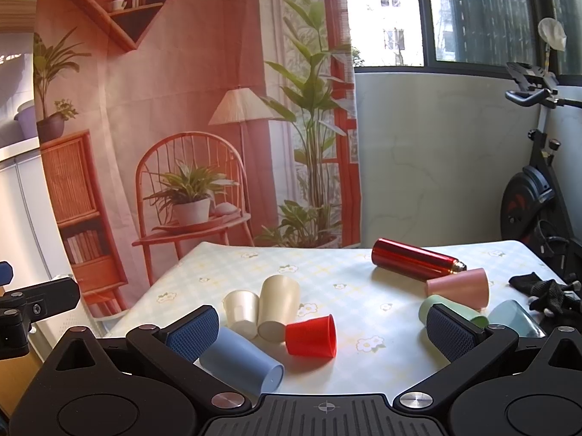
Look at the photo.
Operator: Pick the nearer of the beige cup @ (279, 298) and the red cup @ (310, 339). Use a full sentence.
Robot: For the beige cup @ (279, 298) versus the red cup @ (310, 339), closer to the camera is the red cup.
Operator: Width across the beige cup @ (279, 298), please. Tell me briefly.
Robot: For the beige cup @ (279, 298), the width is 2.4 in.
